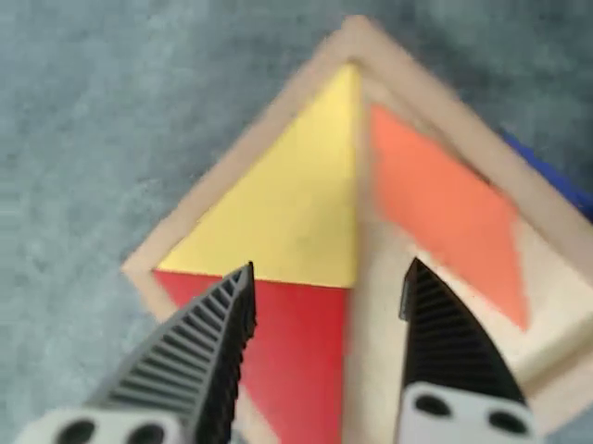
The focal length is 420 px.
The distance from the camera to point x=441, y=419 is 7 centimetres.
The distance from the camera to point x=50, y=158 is 17 centimetres.
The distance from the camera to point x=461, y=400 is 8 centimetres.
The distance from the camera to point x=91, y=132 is 17 centimetres.
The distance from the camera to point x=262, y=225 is 15 centimetres.
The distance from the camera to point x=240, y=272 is 12 centimetres.
